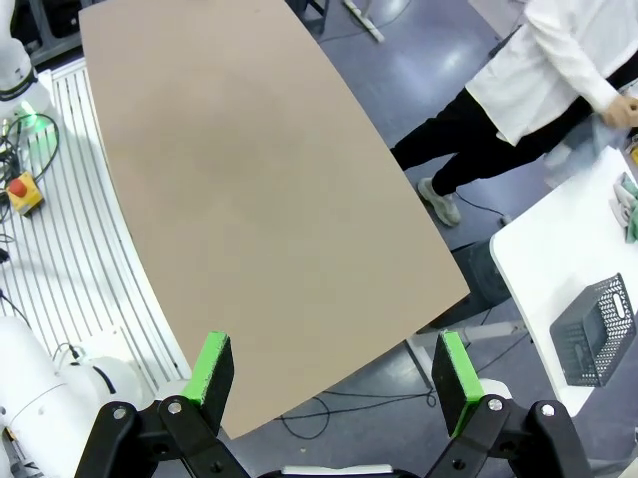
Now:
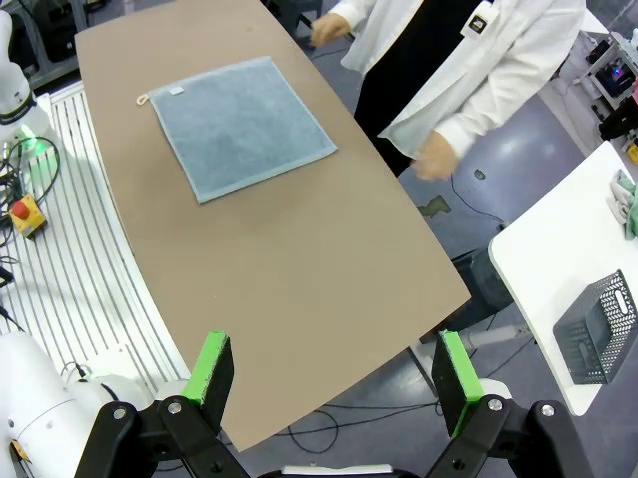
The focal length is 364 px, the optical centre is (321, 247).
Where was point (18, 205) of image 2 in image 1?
[15, 183]
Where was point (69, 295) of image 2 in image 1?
[64, 275]
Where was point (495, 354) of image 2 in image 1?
[489, 348]
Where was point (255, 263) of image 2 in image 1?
[254, 249]
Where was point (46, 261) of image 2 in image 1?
[42, 240]
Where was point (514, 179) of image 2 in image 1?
[517, 174]
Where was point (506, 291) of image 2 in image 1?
[504, 287]
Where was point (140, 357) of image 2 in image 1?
[134, 340]
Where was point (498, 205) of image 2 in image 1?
[500, 199]
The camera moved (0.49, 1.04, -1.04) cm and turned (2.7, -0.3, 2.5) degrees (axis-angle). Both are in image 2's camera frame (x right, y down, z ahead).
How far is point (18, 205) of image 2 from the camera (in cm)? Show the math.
Same point in image 1: (15, 183)
Lens distortion: too large to triangulate
Estimated depth ≈ 62.4 cm
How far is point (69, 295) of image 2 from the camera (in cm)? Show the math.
Same point in image 1: (64, 275)
Lens distortion: too large to triangulate
Estimated depth ≈ 69.2 cm
